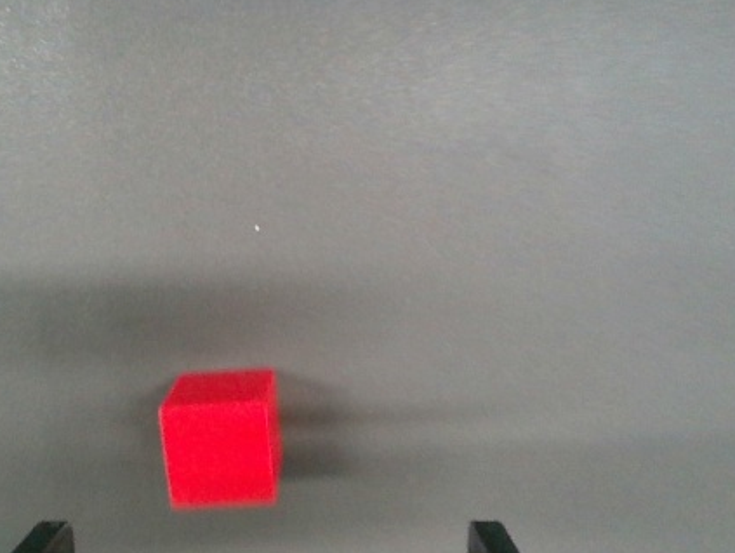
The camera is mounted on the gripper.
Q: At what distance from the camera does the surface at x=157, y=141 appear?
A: Depth: 23.0 centimetres.
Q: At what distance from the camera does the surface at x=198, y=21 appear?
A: Depth: 22.5 centimetres.
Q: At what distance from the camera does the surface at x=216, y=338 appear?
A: Depth: 24.3 centimetres.
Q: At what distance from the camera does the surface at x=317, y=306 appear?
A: Depth: 24.5 centimetres.
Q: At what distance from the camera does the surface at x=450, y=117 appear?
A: Depth: 23.8 centimetres.
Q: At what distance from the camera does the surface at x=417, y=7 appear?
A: Depth: 23.1 centimetres.
